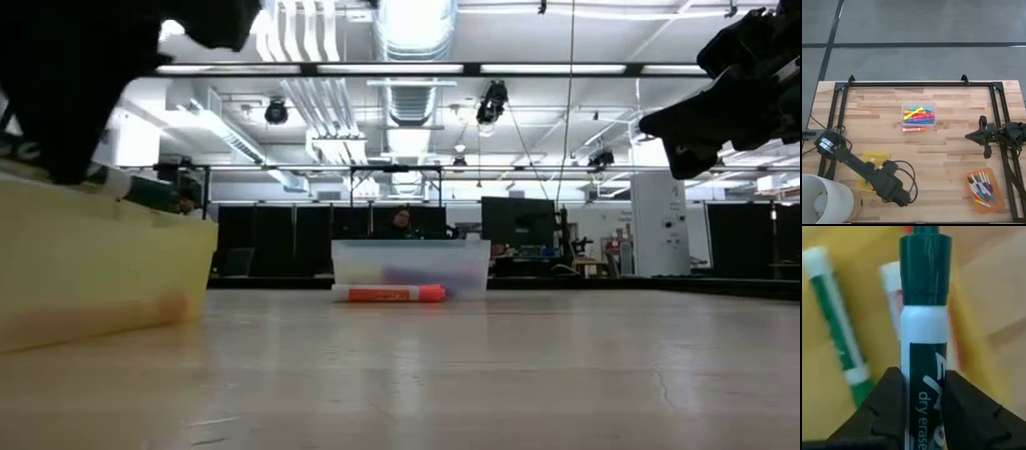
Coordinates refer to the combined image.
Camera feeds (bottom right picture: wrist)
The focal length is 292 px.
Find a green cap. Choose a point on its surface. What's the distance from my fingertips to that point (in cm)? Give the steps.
Where the fingertips would meet: at (926, 383), depth ≈ 11.0 cm
Green cap: at (924, 249), depth ≈ 8.9 cm
Ahead = object depth − fingertip depth = 8.9 − 11.0 = -2.1 cm
Right of the fingertips ≈ -0.3 cm
Down from the fingertips ≈ -4.4 cm
Distance = √(ahead² + right² + down²) = √((-2.1)² + (-0.3)² + (-4.4)²) = 4.9 cm
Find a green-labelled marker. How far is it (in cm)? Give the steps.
Position in the image: (835, 320)
Edge pixels: (829, 329), (850, 321)
Span in the image = √((850 − 829)² + (329 − 321)²) = 22 px
True span ≈ 1.5 cm
Depth = focal length × true span ÷ span in the image = 292 × 1.5 ÷ 22 = 19.9 cm
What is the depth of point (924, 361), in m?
0.09
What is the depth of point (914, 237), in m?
0.09
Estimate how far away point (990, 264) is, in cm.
16.8
